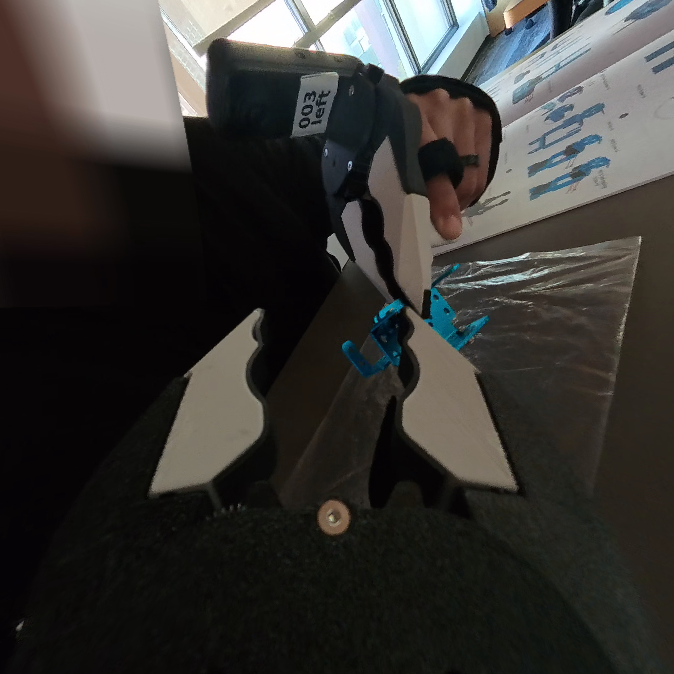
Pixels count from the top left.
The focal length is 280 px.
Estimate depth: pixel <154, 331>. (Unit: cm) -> 26.6 centimeters.
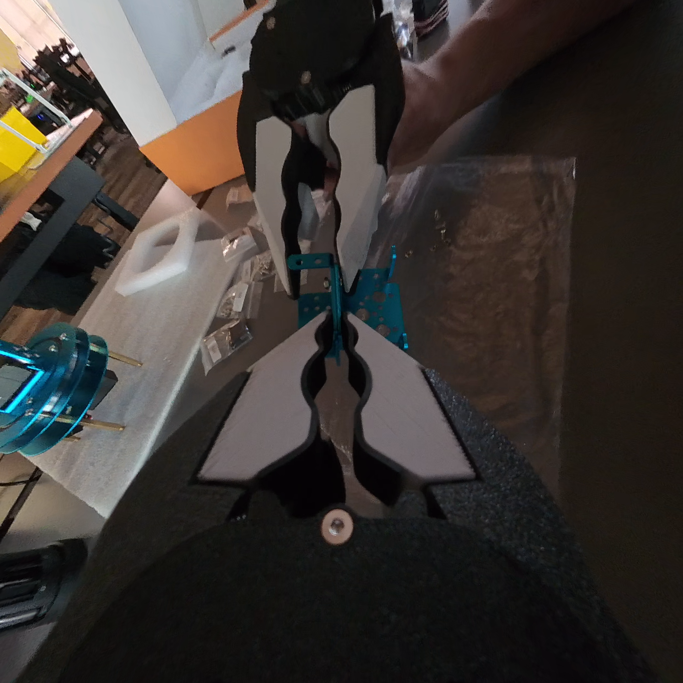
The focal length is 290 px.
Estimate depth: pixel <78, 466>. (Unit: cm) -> 29.3 centimeters.
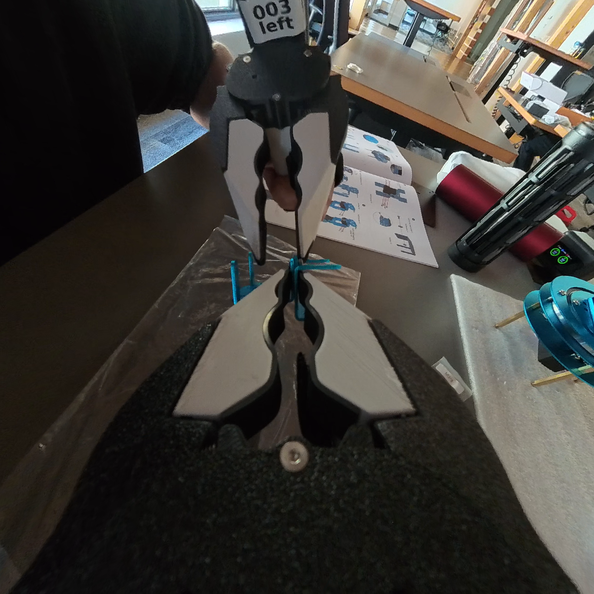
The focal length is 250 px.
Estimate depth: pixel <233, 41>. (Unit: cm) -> 250.3 centimeters.
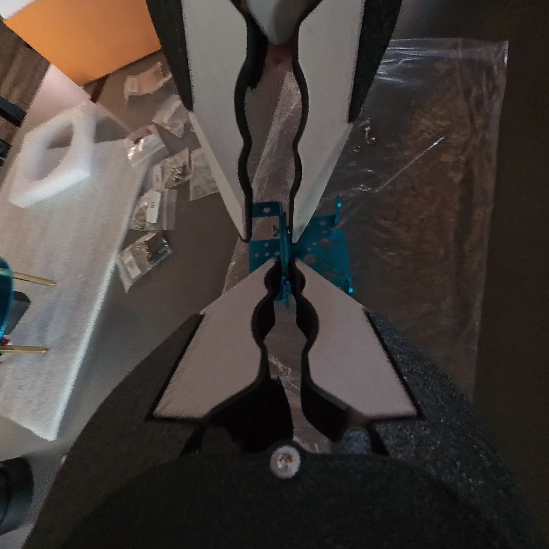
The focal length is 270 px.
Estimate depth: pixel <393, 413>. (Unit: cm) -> 6.1 centimeters.
